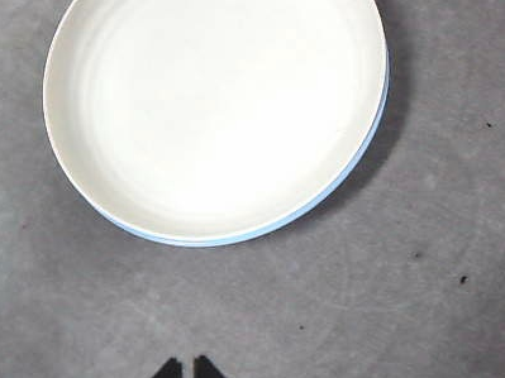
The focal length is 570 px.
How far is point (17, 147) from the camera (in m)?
0.399
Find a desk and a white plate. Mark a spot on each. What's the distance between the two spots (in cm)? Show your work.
Desk: pixel (477, 357), depth ≈ 28.1 cm
White plate: pixel (215, 82), depth ≈ 35.8 cm
Gap across the image ≈ 19.9 cm
Depth gap = 35.8 - 28.1 = 7.7 cm
Total distance = √(gap across the image² + depth gap²) = √(19.9² + 7.7²) = 21.3 cm
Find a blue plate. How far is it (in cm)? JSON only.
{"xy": [358, 149], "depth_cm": 29.7}
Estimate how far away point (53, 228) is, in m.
0.373
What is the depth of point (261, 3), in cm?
36.4
